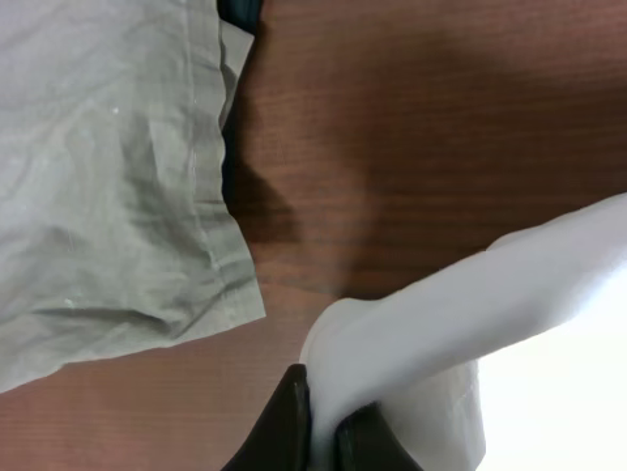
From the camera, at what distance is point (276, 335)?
0.923ft

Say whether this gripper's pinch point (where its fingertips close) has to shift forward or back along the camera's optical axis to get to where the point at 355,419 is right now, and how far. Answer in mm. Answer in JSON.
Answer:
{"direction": "back", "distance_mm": 28}

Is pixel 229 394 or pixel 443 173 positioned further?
pixel 229 394

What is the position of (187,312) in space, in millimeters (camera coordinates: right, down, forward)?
(-62, 38, 211)

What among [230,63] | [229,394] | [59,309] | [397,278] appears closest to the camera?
[59,309]

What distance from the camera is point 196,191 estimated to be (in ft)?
0.748

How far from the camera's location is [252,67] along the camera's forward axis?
29.0 centimetres

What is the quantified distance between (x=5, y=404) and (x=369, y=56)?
36.8 cm

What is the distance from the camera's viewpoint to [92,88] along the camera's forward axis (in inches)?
8.19

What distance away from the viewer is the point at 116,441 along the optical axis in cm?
30.3

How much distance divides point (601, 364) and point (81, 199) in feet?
0.909

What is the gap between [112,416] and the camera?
0.999 ft

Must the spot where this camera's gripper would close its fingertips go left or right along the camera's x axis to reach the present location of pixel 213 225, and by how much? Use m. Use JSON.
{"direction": "left", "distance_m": 0.054}

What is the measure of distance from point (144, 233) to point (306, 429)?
6.43 inches

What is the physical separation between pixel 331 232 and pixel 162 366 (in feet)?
0.498

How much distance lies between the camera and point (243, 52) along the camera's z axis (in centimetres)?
25.1

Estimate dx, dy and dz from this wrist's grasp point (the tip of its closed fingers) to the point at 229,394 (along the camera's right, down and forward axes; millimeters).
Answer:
(-58, 73, 192)

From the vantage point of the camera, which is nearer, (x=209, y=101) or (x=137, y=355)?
(x=209, y=101)

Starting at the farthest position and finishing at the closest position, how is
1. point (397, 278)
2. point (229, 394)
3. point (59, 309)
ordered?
point (229, 394) → point (397, 278) → point (59, 309)

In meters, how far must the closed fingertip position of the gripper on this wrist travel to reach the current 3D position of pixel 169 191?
0.156

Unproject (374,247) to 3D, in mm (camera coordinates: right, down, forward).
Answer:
(39, 8, 269)

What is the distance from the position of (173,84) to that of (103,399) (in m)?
0.229

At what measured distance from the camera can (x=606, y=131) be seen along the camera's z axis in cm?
24.3

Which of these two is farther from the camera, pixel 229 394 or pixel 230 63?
pixel 229 394

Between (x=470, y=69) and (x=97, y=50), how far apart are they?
0.211 meters

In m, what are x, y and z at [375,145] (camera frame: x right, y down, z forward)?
(0.040, -0.057, 0.271)

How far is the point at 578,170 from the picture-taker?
9.67 inches
